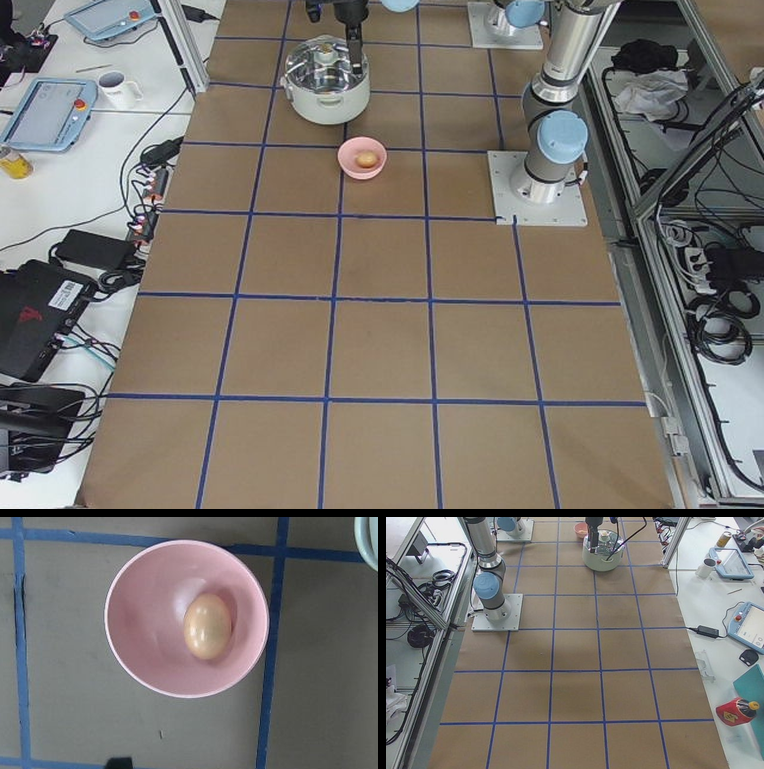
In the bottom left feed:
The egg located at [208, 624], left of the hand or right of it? Left
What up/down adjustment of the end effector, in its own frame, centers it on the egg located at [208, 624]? 1.4 centimetres up
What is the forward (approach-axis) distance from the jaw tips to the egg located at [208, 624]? Approx. 23.9 centimetres
